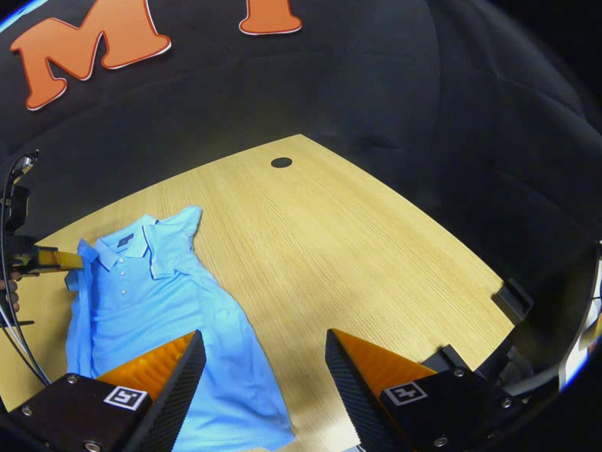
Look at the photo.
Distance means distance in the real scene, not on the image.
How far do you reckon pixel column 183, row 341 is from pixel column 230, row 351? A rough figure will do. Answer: 16cm
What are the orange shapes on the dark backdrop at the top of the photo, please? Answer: Large letters
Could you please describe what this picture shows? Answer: A wrist or hand-held gripper camera looks down at a light blue polo shirt lying on a wooden table, with another gripper at the left and a dark backdrop with orange letters behind.
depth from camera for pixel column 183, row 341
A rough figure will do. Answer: 11cm
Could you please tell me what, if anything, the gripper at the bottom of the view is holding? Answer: It isn't holding anything; its jaws are open.
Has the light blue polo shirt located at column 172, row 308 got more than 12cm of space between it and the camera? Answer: yes
